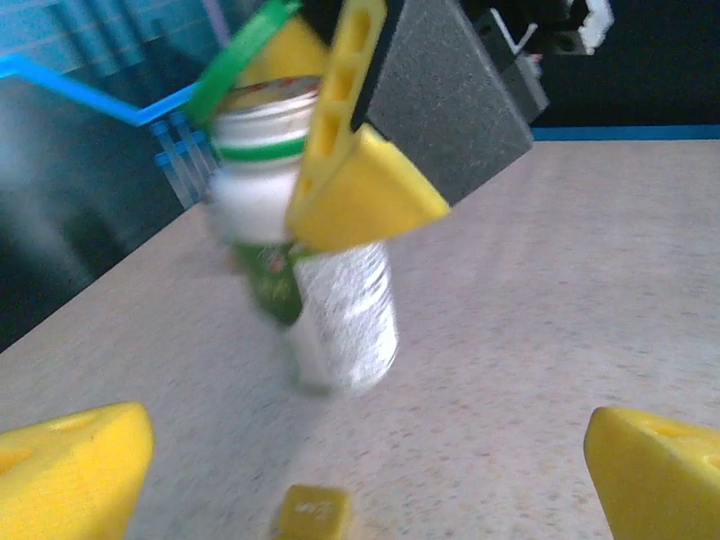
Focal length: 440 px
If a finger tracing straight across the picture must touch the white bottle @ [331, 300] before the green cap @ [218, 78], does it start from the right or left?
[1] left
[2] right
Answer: 2
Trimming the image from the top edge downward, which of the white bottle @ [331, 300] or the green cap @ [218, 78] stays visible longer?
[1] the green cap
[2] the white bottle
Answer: 2
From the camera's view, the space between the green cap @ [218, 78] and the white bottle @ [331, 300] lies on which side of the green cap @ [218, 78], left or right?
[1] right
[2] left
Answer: 1
